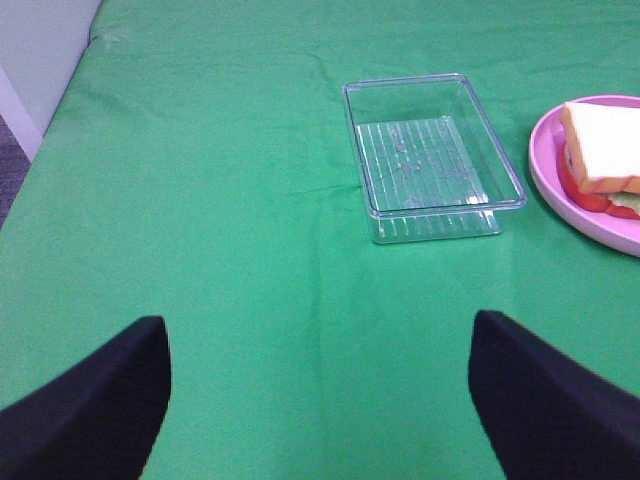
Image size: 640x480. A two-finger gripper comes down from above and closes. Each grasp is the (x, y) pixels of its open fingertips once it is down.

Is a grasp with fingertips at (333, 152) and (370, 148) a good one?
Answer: Yes

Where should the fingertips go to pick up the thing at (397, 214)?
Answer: [[342, 164], [368, 162]]

